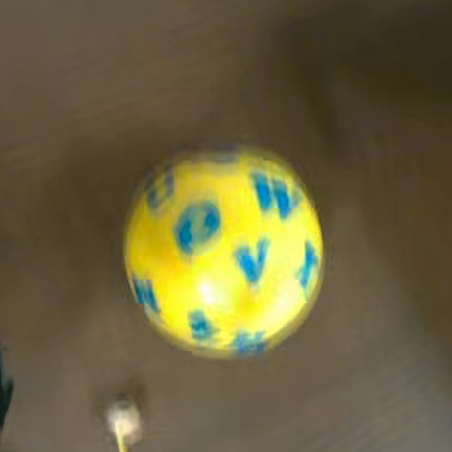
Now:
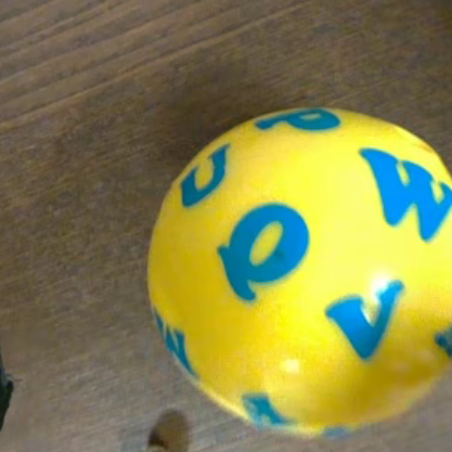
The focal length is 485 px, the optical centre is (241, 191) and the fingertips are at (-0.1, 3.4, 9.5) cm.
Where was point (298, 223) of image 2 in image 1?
[214, 210]
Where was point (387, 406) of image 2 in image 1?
[269, 313]
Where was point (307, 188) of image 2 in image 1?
[219, 192]
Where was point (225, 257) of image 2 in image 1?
[175, 232]
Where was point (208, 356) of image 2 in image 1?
[167, 291]
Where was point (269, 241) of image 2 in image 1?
[200, 221]
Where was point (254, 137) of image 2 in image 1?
[191, 168]
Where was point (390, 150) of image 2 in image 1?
[264, 173]
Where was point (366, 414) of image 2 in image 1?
[257, 317]
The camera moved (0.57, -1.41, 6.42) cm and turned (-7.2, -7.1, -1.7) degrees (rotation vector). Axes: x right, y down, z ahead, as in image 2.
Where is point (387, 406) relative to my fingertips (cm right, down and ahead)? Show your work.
Match in image 1: (269, 313)
Lens distortion: small
With the camera's turn undone = (269, 313) rotated by (7.2, 7.1, 1.7) degrees = (326, 253)
Shift in y = 253 - 406 = -153 px
Pixels from centre = 253 - 191 = 62 px
Depth = (focal length × move down - pixels from centre × move ahead) / shift = (485 × (-1.41) - 62 × 6.42) / (-153) = (-683.85 - 398.04) / (-153) = -1081.89 / (-153) = 7.1 cm
Right of the camera = (x - centre x) × depth / focal length = (387 - 241) × 7.1 / 485 = 2.1 cm
Down from the camera = (y - centre y) × depth / focal length = (406 - 191) × 7.1 / 485 = 3.1 cm
Offset = (right, down, depth) - fingertips = (2.1, 3.1, 7.1) - (-0.1, 3.4, 9.5) = (2.2, -0.3, -2.4) cm
Between the fingers? maybe
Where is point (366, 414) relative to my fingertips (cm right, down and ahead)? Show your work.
Match in image 1: (257, 317)
Lens distortion: small
With the camera's turn undone = (257, 317) rotated by (7.2, 7.1, 1.7) degrees = (314, 256)
Shift in y = 256 - 414 = -158 px
Pixels from centre = 256 - 191 = 65 px
Depth = (focal length × move down - pixels from centre × move ahead) / shift = (485 × (-1.41) - 65 × 6.42) / (-158) = (-683.85 - 417.3) / (-158) = -1101.15 / (-158) = 7.0 cm
Right of the camera = (x - centre x) × depth / focal length = (366 - 241) × 7.0 / 485 = 1.8 cm
Down from the camera = (y - centre y) × depth / focal length = (414 - 191) × 7.0 / 485 = 3.2 cm
Offset = (right, down, depth) - fingertips = (1.8, 3.2, 7.0) - (-0.1, 3.4, 9.5) = (1.9, -0.2, -2.5) cm
Between the fingers? maybe
